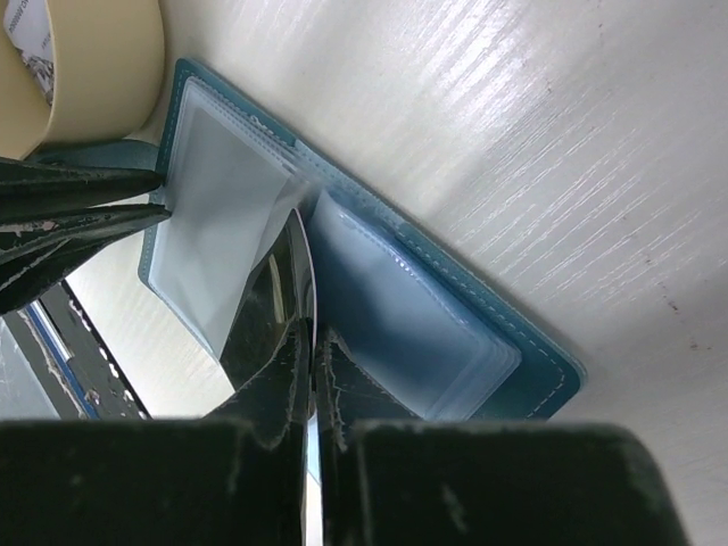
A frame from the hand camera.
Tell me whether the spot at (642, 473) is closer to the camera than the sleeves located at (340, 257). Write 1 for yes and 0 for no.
1

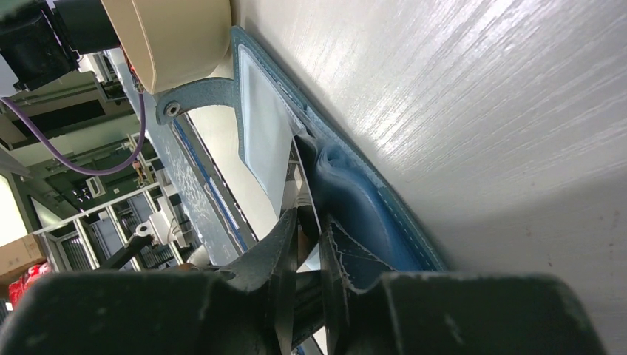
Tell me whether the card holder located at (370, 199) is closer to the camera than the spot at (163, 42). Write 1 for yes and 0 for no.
1

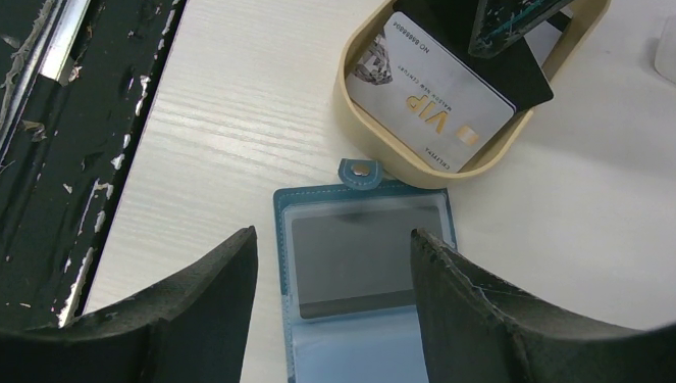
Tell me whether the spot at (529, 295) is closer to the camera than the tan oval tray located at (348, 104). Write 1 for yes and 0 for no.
1

